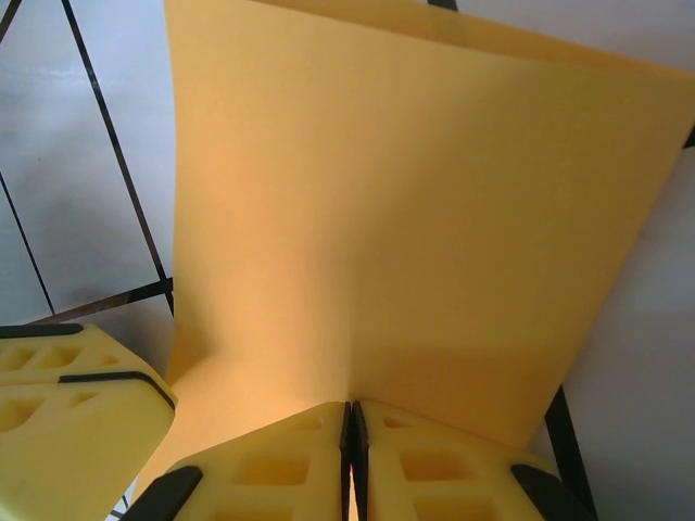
What's the depth of point column 118, row 454 in this frame? Give it in cm. Answer in JSON.
=> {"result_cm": 9.9}
Find the depth of point column 602, row 439. Give it in cm. Answer in JSON.
=> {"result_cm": 6.5}
Estimate depth: point column 65, row 310. Give it in cm. Answer in JSON.
=> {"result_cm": 17.9}
Estimate the distance between the camera and point column 80, row 34. Give it in cm. Answer in JSON.
=> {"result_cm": 11.9}
How far is point column 594, row 465 from where the picture was taken? Give it in cm. Answer in JSON.
=> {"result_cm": 6.6}
Does the camera see point column 609, row 405 at a greater distance than point column 242, row 89? Answer in JSON.
=> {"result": false}
Length of the straight line joining point column 80, row 34 and point column 594, row 465? Give it in cm. Answer in JSON.
=> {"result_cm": 15.7}
